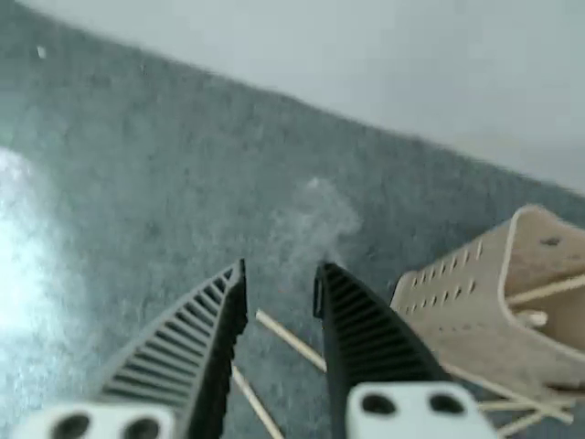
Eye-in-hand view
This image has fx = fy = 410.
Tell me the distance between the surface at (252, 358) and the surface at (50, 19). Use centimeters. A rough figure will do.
I get 45 centimeters.
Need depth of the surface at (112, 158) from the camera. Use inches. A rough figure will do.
Roughly 16 inches from the viewpoint.
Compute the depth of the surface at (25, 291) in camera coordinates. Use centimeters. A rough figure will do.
Somewhere near 35 centimeters.
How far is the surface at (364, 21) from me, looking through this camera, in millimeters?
I'd estimate 384 millimeters.
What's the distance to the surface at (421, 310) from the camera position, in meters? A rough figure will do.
0.34 meters from the camera.
